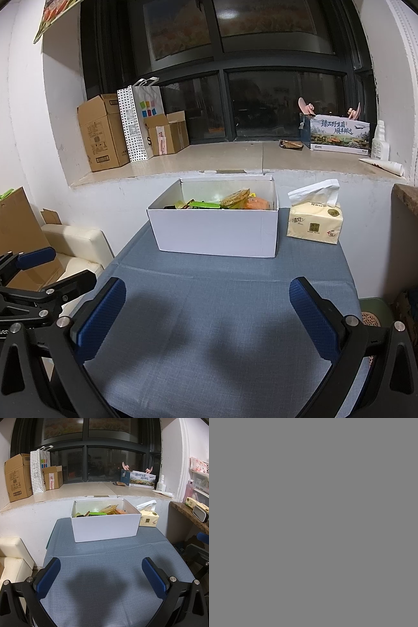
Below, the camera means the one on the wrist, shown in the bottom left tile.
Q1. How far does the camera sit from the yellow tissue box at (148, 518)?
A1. I'd estimate 50 cm.

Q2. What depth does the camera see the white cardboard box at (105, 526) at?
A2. Looks like 39 cm.

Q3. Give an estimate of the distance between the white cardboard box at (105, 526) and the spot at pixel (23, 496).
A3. Roughly 74 cm in a straight line.

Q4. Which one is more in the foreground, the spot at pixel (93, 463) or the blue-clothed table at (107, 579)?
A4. The blue-clothed table at (107, 579) is closer.

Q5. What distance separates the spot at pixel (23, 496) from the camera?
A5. The spot at pixel (23, 496) sits about 59 cm away.

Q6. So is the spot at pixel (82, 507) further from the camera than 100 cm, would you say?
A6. No

